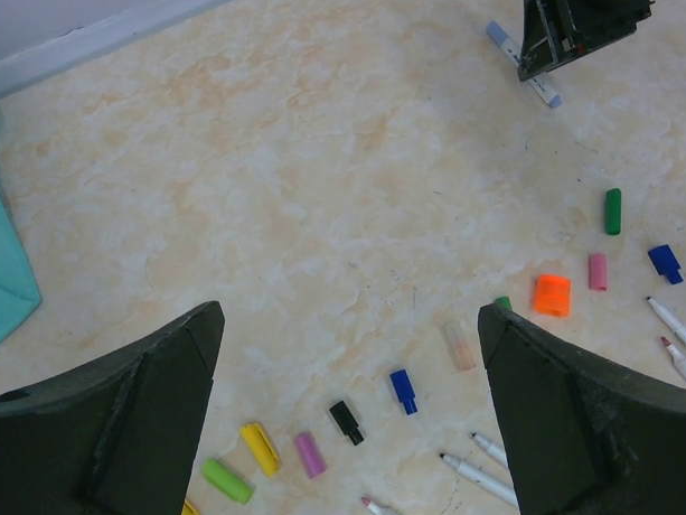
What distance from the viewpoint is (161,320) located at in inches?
14.90

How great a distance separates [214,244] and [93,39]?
314mm

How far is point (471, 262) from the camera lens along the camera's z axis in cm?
38.0

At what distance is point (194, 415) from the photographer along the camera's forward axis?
0.124 metres

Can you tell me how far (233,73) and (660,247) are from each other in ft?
1.471

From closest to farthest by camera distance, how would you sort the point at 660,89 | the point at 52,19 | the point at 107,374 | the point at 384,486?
the point at 107,374
the point at 384,486
the point at 660,89
the point at 52,19

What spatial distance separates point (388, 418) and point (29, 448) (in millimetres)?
304

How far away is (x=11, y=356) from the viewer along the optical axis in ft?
1.230

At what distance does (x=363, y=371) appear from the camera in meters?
0.352

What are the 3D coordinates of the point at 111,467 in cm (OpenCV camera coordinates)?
(-4.4, 3.9, 8.2)

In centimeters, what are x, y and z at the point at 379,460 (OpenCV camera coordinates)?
(2.8, 15.3, 32.7)

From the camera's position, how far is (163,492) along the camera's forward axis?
0.342 ft

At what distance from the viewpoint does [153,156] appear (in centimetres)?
44.2

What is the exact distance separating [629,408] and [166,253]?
1.292ft

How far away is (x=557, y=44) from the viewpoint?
13.84 inches

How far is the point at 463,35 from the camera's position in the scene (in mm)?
476

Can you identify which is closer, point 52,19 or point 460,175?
point 460,175

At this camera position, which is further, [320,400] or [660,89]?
[660,89]

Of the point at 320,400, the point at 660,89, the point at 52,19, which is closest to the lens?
the point at 320,400

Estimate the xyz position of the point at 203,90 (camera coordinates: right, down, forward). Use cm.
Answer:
(-15.0, -17.9, 46.9)

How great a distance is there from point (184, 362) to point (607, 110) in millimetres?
471

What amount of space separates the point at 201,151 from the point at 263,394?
0.809 ft

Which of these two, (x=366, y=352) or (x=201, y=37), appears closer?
(x=366, y=352)
